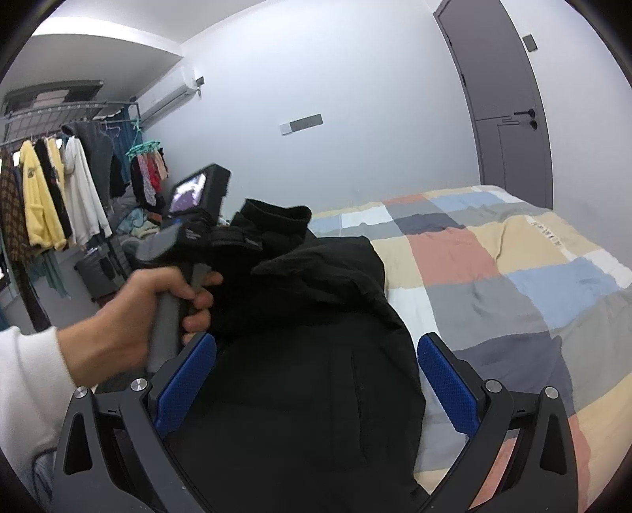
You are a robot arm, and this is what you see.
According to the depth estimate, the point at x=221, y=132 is 179.2 cm from the camera.
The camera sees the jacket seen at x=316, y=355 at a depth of 29.5 cm.
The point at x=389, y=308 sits 31.7 cm from the camera.
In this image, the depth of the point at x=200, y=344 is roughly 9.9 cm.
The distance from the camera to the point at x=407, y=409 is 19.8 cm.
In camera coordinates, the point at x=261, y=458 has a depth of 16.0 cm.
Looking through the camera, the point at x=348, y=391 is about 23.4 cm away.
